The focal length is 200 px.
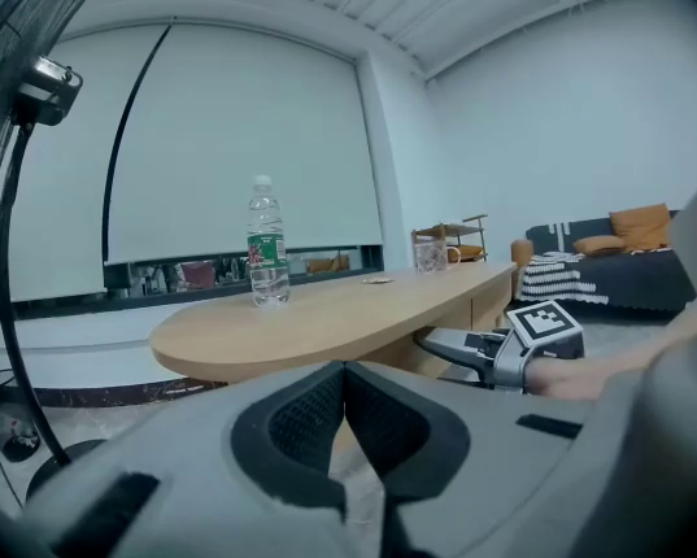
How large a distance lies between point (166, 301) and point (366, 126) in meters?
2.001

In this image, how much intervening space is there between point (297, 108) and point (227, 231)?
103.9 cm

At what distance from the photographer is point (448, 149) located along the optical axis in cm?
186.3

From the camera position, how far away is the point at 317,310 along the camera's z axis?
0.858 ft

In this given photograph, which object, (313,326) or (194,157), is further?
(194,157)

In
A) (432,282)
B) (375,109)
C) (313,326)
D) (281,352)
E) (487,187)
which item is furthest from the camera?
(487,187)

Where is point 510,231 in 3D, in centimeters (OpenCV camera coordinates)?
(159.7, -44.5, 158.0)

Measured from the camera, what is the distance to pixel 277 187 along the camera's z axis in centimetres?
106.4

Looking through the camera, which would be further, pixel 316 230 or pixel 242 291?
pixel 316 230

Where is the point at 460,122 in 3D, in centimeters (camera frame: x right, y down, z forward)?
(129.0, -176.3, 167.5)

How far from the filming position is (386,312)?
0.218 meters

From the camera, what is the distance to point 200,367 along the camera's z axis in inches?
4.65

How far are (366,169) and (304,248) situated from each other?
0.868 meters

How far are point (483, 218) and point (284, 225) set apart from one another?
6.351 feet

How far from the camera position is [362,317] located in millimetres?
209

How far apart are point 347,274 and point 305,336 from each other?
136.6 centimetres

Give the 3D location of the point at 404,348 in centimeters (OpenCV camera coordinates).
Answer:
(7.0, 8.8, 23.7)

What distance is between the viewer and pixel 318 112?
1196mm

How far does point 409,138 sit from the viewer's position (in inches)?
57.62

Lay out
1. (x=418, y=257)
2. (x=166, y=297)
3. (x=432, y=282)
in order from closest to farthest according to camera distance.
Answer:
(x=432, y=282)
(x=418, y=257)
(x=166, y=297)

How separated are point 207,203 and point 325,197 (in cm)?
73.0

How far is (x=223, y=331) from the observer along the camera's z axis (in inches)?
7.62

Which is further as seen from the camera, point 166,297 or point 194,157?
point 166,297
